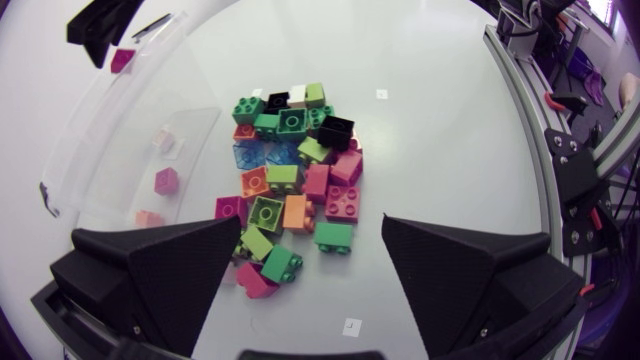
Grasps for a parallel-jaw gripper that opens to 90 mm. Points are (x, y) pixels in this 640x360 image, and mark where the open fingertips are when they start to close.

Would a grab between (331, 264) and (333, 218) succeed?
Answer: Yes

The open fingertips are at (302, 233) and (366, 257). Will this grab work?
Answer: No

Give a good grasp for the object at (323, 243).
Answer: [[333, 265], [338, 218]]

